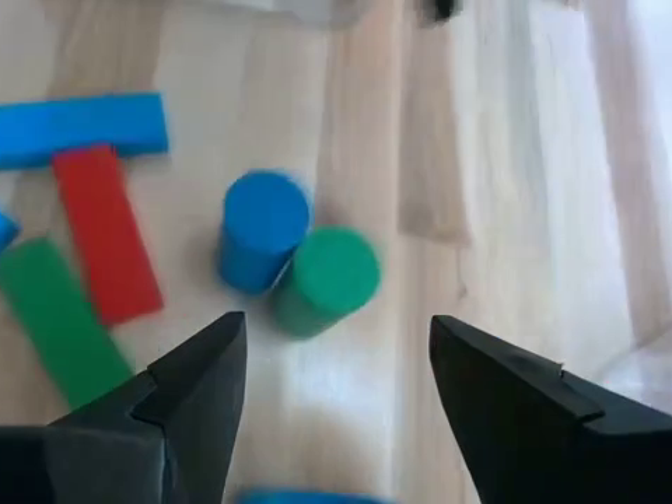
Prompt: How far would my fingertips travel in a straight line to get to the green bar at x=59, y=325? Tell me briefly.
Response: roughly 12.0 cm

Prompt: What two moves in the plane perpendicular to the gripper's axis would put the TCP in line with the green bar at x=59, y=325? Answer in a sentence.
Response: The gripper should go 10.3 cm left and 3.0 cm down.

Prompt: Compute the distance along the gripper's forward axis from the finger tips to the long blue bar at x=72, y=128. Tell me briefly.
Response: Roughly 10.6 cm ahead of the tips.

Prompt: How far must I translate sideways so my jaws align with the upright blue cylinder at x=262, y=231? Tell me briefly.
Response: Something like 2.4 cm left.

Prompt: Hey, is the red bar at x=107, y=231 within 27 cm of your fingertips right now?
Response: yes

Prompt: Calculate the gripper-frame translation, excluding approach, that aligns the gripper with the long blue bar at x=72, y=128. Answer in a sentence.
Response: Adjust 11.2 cm left and 3.8 cm up.

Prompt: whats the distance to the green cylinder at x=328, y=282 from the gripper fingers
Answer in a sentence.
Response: The green cylinder at x=328, y=282 is 3.7 cm away.

